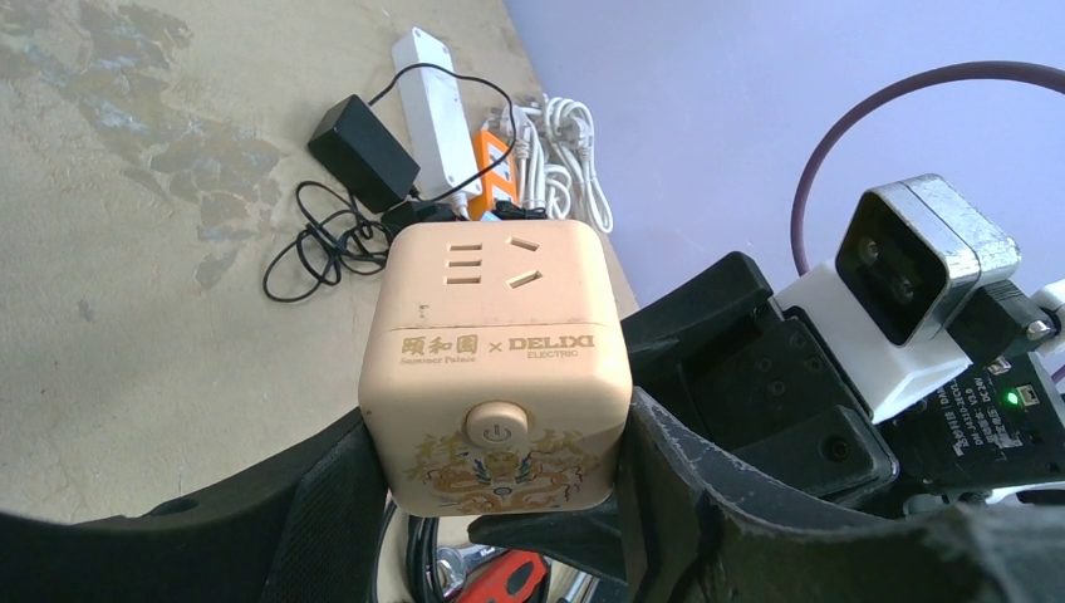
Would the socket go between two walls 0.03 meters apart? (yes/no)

no

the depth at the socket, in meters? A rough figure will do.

0.11 meters

